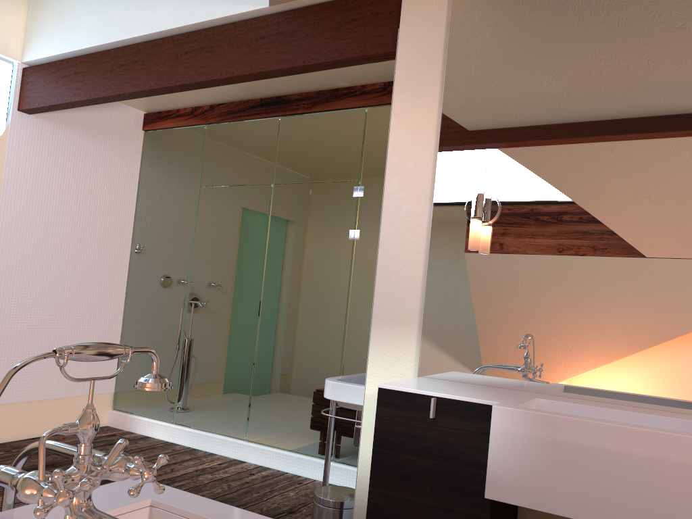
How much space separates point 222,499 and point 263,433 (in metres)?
0.77

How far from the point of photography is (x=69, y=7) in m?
3.77

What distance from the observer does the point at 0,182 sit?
3.87m

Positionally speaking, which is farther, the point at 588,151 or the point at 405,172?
the point at 405,172

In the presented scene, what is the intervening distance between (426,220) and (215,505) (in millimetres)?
1444

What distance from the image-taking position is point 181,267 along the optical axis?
4.48 metres

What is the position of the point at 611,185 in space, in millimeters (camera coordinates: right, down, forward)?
(910, -335, 2050)

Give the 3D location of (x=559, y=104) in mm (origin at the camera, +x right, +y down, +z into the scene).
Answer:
(776, -649, 2172)

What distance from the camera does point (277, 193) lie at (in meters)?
4.10

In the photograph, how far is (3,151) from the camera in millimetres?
3879

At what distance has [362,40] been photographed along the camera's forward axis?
105 inches

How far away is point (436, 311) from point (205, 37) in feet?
6.46

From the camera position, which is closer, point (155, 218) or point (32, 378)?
point (32, 378)

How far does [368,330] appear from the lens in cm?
365

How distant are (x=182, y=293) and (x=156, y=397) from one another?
0.82 m

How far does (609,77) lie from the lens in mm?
2100

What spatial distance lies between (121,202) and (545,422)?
393 centimetres

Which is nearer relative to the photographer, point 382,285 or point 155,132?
point 382,285

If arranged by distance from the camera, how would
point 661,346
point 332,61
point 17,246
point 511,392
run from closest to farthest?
point 661,346, point 511,392, point 332,61, point 17,246

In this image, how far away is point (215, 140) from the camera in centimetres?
445

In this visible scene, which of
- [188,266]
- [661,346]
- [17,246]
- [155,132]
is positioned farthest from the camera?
[155,132]

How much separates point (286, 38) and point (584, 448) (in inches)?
89.4

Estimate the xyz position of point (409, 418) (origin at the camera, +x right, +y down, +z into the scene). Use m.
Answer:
(0.21, 0.44, 1.96)
